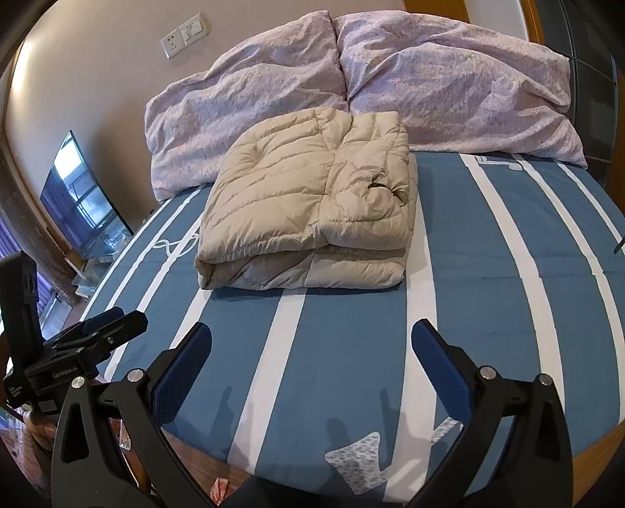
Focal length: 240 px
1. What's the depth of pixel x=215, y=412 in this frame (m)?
0.181 m
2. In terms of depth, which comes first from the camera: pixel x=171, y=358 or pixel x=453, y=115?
pixel x=171, y=358
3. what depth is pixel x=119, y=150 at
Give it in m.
0.738 m
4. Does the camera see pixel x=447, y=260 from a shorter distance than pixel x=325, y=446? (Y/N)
N
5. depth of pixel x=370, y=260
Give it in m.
0.225 m
